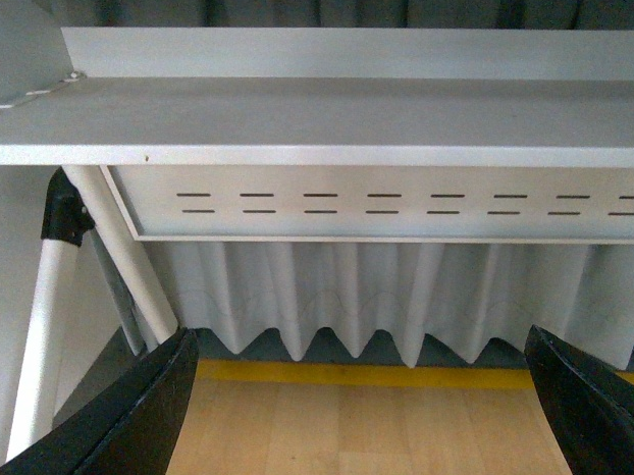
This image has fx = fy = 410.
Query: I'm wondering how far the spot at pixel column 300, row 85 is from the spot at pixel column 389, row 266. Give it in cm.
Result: About 32.6 centimeters, straight-line.
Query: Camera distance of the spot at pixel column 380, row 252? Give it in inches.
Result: 26.1 inches from the camera.
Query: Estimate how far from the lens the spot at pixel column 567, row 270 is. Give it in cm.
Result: 64.6 centimeters from the camera.
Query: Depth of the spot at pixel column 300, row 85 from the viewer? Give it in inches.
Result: Approximately 19.9 inches.
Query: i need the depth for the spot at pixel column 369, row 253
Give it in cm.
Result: It's roughly 66.6 centimeters from the lens.
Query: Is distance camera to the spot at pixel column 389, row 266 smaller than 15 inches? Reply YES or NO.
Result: NO
